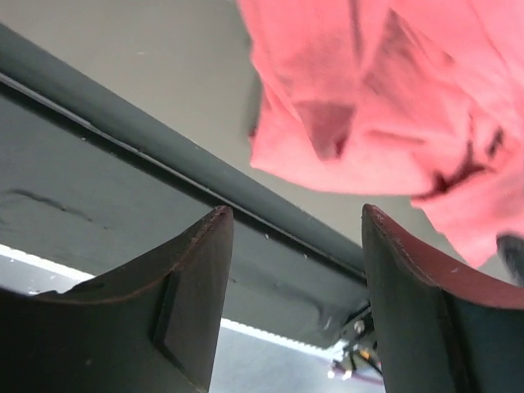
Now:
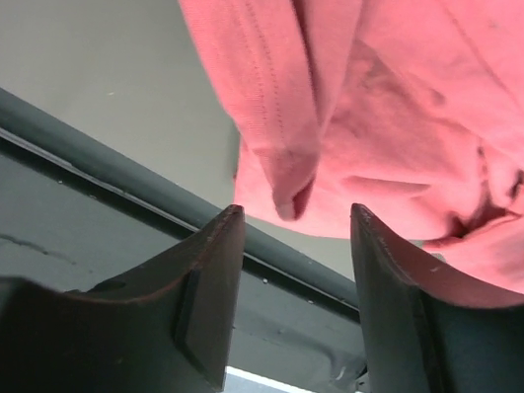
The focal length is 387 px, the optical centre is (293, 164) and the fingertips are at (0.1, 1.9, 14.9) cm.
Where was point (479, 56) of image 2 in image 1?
[482, 26]
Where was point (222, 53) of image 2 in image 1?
[280, 13]
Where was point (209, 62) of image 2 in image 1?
[267, 21]
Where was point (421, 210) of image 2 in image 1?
[416, 165]
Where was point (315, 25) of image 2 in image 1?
out of view
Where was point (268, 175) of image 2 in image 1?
[307, 124]
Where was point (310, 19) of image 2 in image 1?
out of view
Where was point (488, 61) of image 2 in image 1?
[489, 31]
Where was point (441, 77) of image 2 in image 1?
[452, 43]
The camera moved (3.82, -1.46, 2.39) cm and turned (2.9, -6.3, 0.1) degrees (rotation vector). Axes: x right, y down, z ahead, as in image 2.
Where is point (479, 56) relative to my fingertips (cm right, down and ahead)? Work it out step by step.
Match in image 1: (482, 26)
Lens distortion: small
Corrected for the turn = (482, 26) rotated by (-2.9, 6.3, -0.1) degrees = (534, 39)
Shift in x = 534 − 479 = 55 px
Pixels from centre = 534 − 293 = 241 px
Depth = (focal length × move right − pixels from centre × move ahead) ÷ shift = (387 × 3.82 − 241 × 2.39) ÷ 55 = (1478.34 − 575.99) ÷ 55 = 902.35 ÷ 55 = 16.4 cm
Right of the camera = (x − centre x) × depth ÷ focal length = (479 − 293) × 16.4 ÷ 387 = 7.9 cm
Down from the camera = (y − centre y) × depth ÷ focal length = (56 − 164) × 16.4 ÷ 387 = -4.6 cm
Offset = (right, down, depth) − fingertips = (7.9, -4.6, 16.4) − (0.1, 1.9, 14.9) = (7.8, -6.5, 1.5) cm
If I closed now, would that point be between the fingertips? no
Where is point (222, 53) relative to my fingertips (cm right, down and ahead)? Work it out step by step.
Match in image 1: (280, 13)
Lens distortion: small
Corrected for the turn = (280, 13) rotated by (-2.9, 6.3, -0.1) degrees = (322, 35)
Shift in x = 322 − 222 = 100 px
Pixels from centre = 322 − 293 = 29 px
Depth = (focal length × move right − pixels from centre × move ahead) ÷ shift = (387 × 3.82 − 29 × 2.39) ÷ 100 = (1478.34 − 69.31) ÷ 100 = 1409.03 ÷ 100 = 14.1 cm
Right of the camera = (x − centre x) × depth ÷ focal length = (222 − 293) × 14.1 ÷ 387 = -2.6 cm
Down from the camera = (y − centre y) × depth ÷ focal length = (53 − 164) × 14.1 ÷ 387 = -4.0 cm
Offset = (right, down, depth) − fingertips = (-2.6, -4.0, 14.1) − (0.1, 1.9, 14.9) = (-2.7, -5.9, -0.8) cm
If I closed now, would that point be between the fingertips? no
